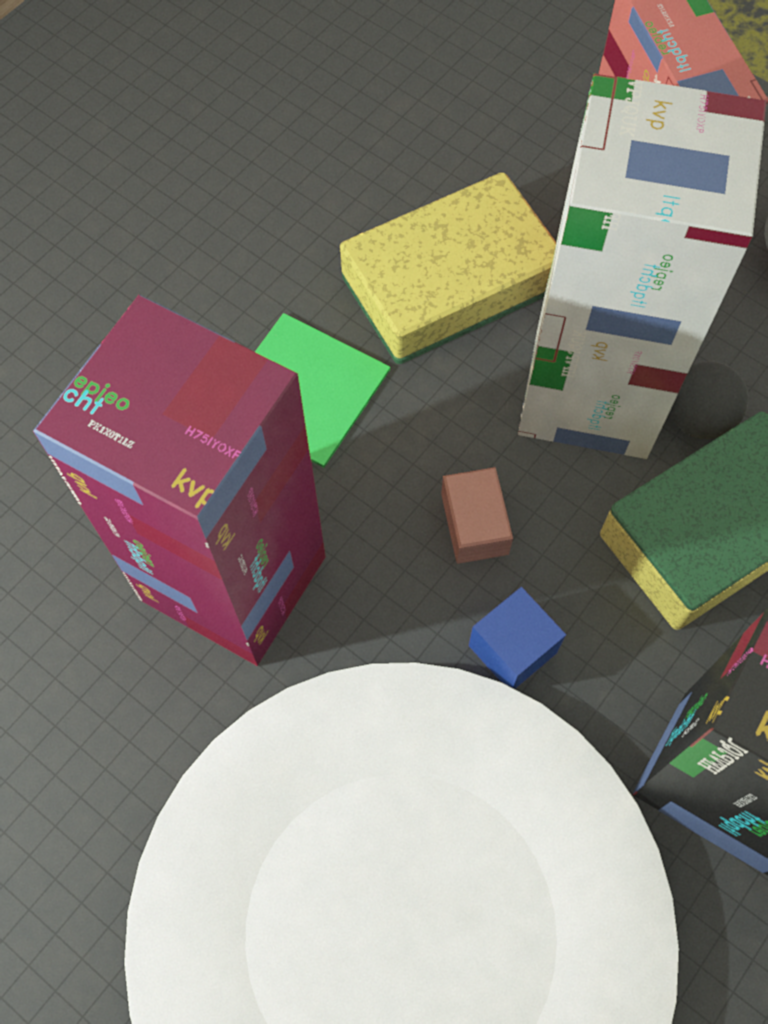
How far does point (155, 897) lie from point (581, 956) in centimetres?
20.1

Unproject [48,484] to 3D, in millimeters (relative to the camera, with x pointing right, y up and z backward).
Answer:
(-188, 15, -625)

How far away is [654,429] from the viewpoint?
0.597 meters

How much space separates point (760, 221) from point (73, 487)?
46.4cm

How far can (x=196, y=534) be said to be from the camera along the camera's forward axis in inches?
16.57

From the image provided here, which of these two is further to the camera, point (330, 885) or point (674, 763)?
point (330, 885)

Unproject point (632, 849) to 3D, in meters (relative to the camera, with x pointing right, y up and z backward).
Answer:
(0.118, -0.161, -0.531)

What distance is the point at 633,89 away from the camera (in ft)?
1.554

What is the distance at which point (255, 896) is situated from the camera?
53.3 cm

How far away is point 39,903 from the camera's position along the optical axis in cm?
53.6

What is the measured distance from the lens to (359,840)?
1.782 feet

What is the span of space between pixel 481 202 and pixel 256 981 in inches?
17.36

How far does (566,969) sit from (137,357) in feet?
1.108

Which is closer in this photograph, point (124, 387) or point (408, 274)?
point (124, 387)

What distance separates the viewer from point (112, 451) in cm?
41.3

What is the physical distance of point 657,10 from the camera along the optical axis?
532 mm
